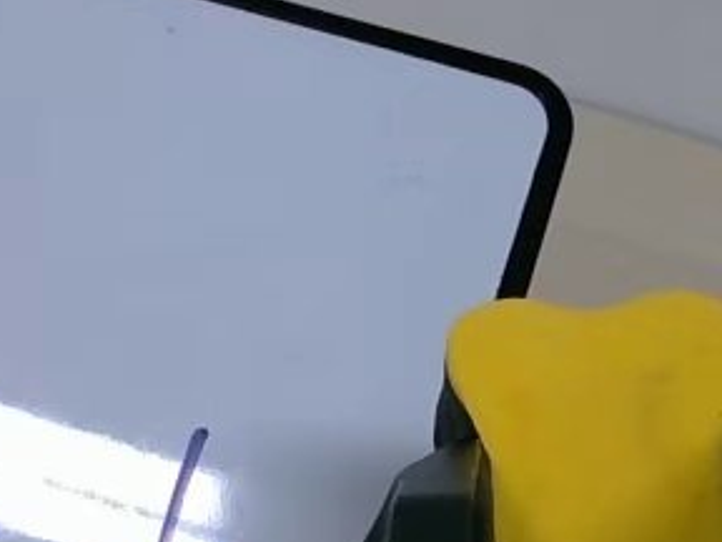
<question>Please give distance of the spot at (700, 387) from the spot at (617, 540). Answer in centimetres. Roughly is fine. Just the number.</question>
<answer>2</answer>
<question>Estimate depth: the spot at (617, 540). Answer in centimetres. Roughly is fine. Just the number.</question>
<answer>9</answer>
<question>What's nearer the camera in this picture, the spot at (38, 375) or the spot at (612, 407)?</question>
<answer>spot at (612, 407)</answer>
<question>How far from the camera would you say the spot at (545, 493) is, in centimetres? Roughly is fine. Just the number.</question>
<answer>10</answer>
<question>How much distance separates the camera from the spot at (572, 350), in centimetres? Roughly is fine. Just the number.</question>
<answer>10</answer>
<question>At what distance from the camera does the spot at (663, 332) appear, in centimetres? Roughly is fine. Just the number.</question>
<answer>10</answer>
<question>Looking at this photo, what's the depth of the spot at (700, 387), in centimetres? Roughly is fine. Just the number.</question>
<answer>10</answer>
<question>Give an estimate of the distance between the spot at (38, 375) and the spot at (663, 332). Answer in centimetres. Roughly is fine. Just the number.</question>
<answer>13</answer>
